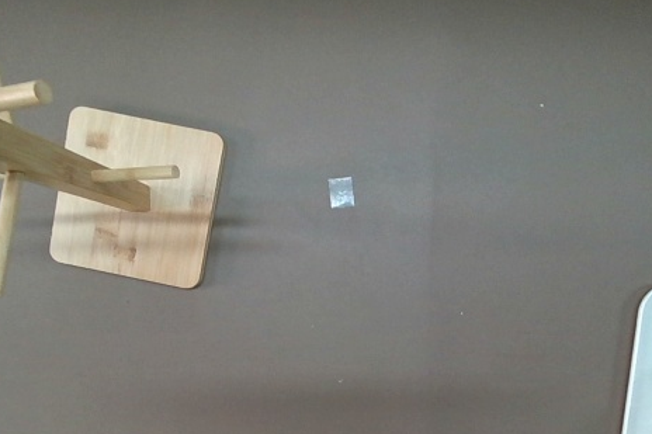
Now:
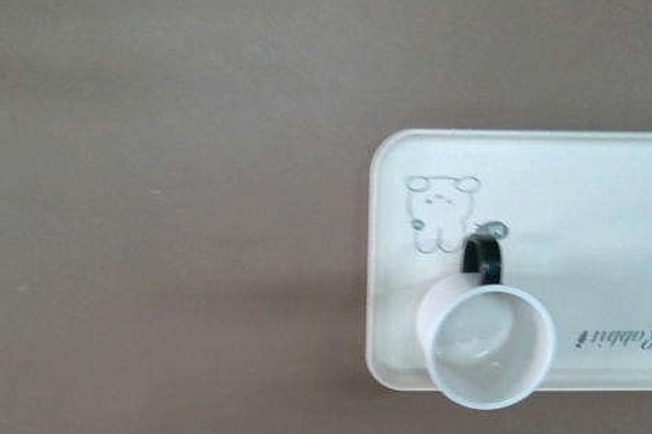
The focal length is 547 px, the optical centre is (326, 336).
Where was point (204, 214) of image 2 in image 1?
[497, 333]
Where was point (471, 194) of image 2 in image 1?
out of view
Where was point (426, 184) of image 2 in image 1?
out of view
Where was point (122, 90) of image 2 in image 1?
[449, 237]
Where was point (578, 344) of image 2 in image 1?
out of view
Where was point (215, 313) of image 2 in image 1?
[494, 414]
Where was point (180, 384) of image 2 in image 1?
out of view
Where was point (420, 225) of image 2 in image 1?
out of view
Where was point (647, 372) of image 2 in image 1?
out of view
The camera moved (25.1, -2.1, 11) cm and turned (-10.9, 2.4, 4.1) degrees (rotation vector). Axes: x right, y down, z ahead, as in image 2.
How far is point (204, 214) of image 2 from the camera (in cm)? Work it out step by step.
In image 1: (497, 333)
Lens distortion: small
With the camera's turn undone = (497, 333) rotated by (10.9, -2.4, -4.1) degrees = (471, 217)
Parallax in x = 471 - 204 = 267 px
Pixels from centre = 471 - 326 = 145 px
Depth = (focal length * move right - pixels from centre * move ahead) / parallax = (547 * 25.1 - 145 * 11) / 267 = (13729.7 - 1595) / 267 = 12134.7 / 267 = 45.4 cm
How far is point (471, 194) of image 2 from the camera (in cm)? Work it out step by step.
In image 1: out of view, so can't triangulate
Depth by eye ≈ 44.8 cm
